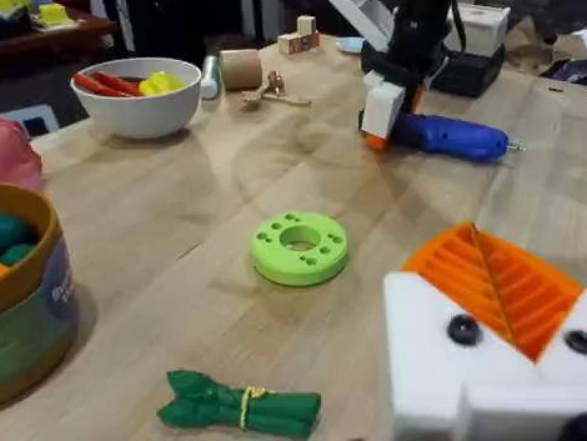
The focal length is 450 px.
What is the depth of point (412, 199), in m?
0.514
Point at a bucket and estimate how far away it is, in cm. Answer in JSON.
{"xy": [23, 329], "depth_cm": 27.4}
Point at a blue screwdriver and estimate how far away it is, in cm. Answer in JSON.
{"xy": [452, 139], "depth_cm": 58.2}
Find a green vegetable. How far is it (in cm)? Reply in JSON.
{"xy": [242, 404], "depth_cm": 28.4}
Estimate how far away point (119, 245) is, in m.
0.424
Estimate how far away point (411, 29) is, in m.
0.502
